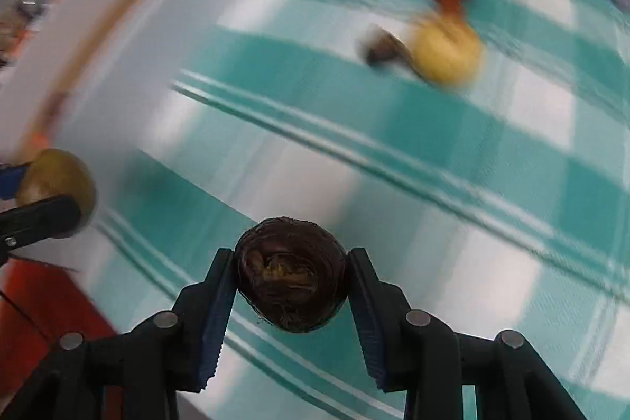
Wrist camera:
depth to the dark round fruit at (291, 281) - 11 cm
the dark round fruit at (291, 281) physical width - 4 cm
